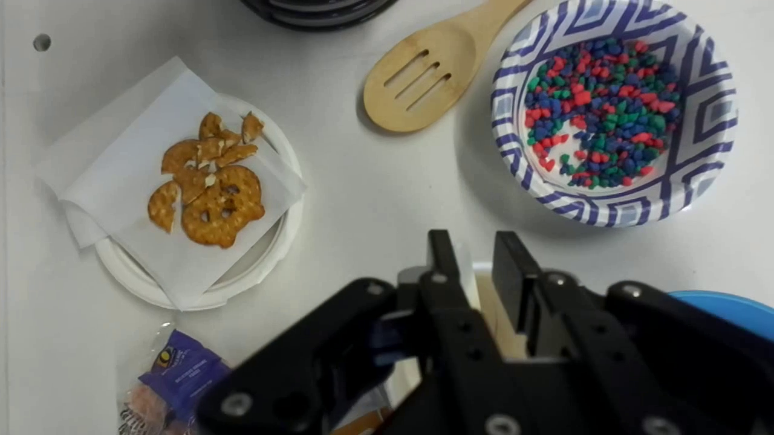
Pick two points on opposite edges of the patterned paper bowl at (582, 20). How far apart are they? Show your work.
Real size ≈ 14.8 cm
Edges: (492, 113), (737, 113)
Size in pixels = 737 - 492 = 245 px
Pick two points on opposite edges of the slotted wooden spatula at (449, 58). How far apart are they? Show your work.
Real size ≈ 5.0 cm
Edges: (421, 30), (471, 80)
Size in pixels = √((471 - 421)² + (80 - 30)²) = 71 px
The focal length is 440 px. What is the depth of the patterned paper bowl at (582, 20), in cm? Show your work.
Distance = focal length × real size / size in pixels = 440 × 14.8 / 245 = 26.6 cm
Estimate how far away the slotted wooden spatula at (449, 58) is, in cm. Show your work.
Distance = focal length × real size / size in pixels = 440 × 5.0 / 71 = 31.0 cm
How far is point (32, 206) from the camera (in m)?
0.337
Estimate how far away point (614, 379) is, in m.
0.082
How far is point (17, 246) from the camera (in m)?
0.335
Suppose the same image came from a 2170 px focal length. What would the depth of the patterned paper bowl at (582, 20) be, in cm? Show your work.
Distance = focal length × real size / size in pixels = 2170 × 14.8 / 245 = 131.1 cm
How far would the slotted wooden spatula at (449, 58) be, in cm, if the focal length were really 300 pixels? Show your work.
Distance = focal length × real size / size in pixels = 300 × 5.0 / 71 = 21.1 cm
